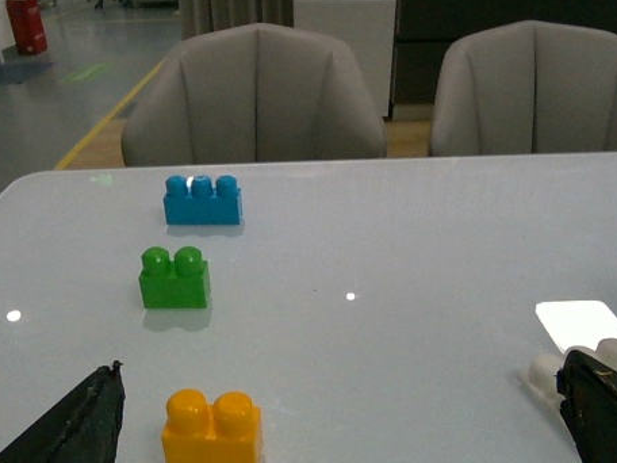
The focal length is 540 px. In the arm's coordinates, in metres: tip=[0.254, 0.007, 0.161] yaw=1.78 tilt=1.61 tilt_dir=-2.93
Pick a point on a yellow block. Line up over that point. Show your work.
Yellow block: at (213, 432)
Where the gripper would land: below the image
Error right in the image ≈ -0.047 m
Error up in the image ≈ 0.179 m
Image right, in the arm's axes = (cos(yaw), sin(yaw)) = (cos(1.78), sin(1.78)) = (-0.208, 0.978)
Image up, in the arm's axes = (-sin(yaw), cos(yaw)) = (-0.978, -0.208)
Move = error right * image right + error up * image up = -0.047 * (-0.208, 0.978) + 0.179 * (-0.978, -0.208) = (-0.165, -0.083) m
New position = tip + move = (0.254, 0.007) + (-0.165, -0.083) = (0.089, -0.076) m
Length of the move = sqrt((-0.165)^2 + (-0.083)^2) = 0.185 m
Lined up before the move (within 0.02 m)? 0.185 >= 0.02, so no
